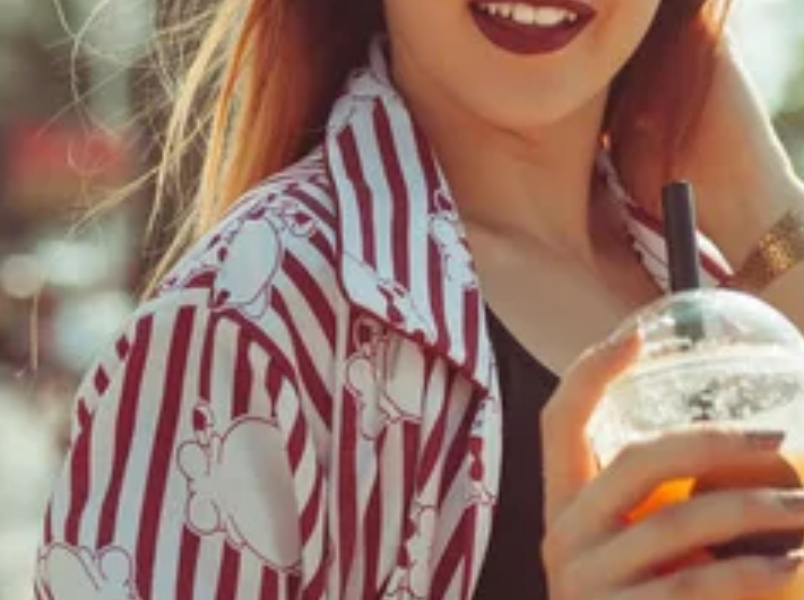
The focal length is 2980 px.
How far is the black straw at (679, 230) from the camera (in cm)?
192.8
